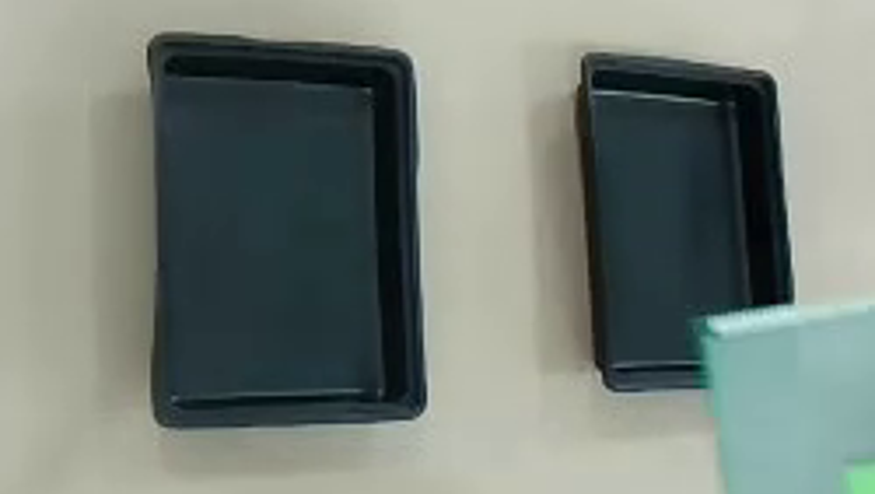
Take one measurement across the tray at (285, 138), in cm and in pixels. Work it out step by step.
Real size ≈ 12.9 cm
Edges: (157, 231), (413, 229)
Apparent size = sqrt((413 - 157)^2 + (231 - 229)^2) = 256 px
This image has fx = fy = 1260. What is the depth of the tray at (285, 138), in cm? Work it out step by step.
Distance = focal length * real size / apparent size = 1260 * 12.9 / 256 = 63.5 cm
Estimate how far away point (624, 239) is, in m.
0.712
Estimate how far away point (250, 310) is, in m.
0.627
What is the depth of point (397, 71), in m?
0.629
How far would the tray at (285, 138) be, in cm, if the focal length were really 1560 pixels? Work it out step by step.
Distance = focal length * real size / apparent size = 1560 * 12.9 / 256 = 78.6 cm
